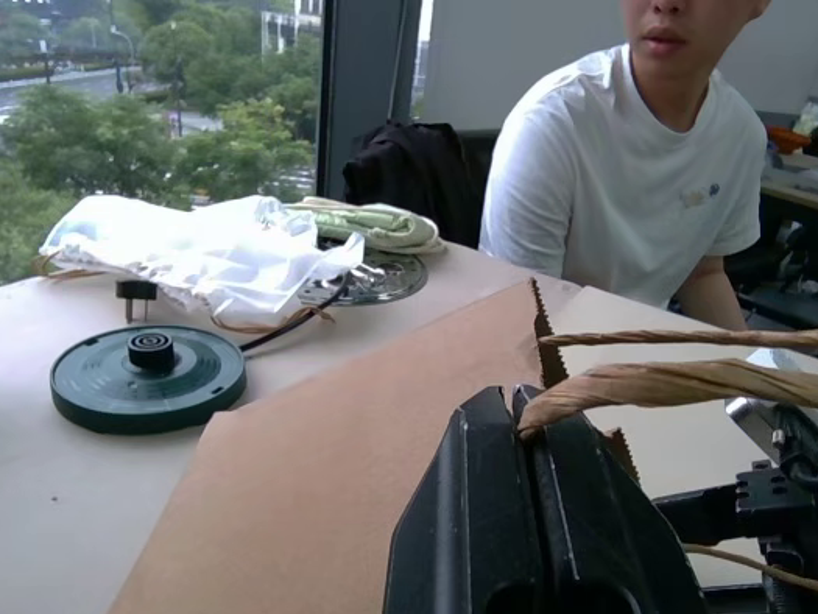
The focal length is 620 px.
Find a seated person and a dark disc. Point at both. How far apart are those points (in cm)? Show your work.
Seated person: pixel (633, 173), depth ≈ 84.3 cm
Dark disc: pixel (147, 376), depth ≈ 41.5 cm
Gap across the image ≈ 53.3 cm
Depth gap = 84.3 − 41.5 = 42.8 cm
Straight-line distance = √(gap across the image² + depth gap²) = √(53.3² + 42.8²) = 68.4 cm
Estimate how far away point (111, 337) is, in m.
0.45
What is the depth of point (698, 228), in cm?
89.2
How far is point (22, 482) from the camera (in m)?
0.34
